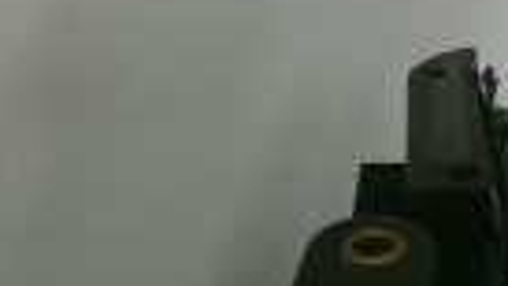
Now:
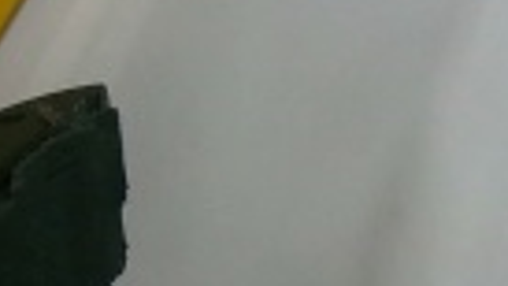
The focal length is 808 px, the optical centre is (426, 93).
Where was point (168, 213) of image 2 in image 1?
[174, 42]
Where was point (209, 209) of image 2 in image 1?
[225, 35]
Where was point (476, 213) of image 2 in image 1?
out of view
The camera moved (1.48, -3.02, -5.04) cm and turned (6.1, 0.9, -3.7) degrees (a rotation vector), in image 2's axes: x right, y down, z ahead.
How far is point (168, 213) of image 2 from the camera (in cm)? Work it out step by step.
Same point in image 1: (174, 42)
Lens distortion: small
With the camera's turn undone = (174, 42) rotated by (-6.1, -0.9, 3.7) degrees = (162, 111)
Parallax in y = 111 - 213 = -102 px
Pixels from centre = 111 - 93 = 18 px
Depth = (focal length * move down - pixels from centre * move ahead) / parallax = (808 * (-3.02) - 18 * (-5.04)) / (-102) = (-2440.16 - (-90.72)) / (-102) = -2349.44 / (-102) = 23.0 cm
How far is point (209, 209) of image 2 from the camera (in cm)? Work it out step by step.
Same point in image 1: (225, 35)
Lens distortion: small
With the camera's turn undone = (225, 35) rotated by (-6.1, -0.9, 3.7) degrees = (213, 108)
Parallax in y = 108 - 209 = -101 px
Pixels from centre = 108 - 93 = 15 px
Depth = (focal length * move down - pixels from centre * move ahead) / parallax = (808 * (-3.02) - 15 * (-5.04)) / (-101) = (-2440.16 - (-75.6)) / (-101) = -2364.56 / (-101) = 23.4 cm
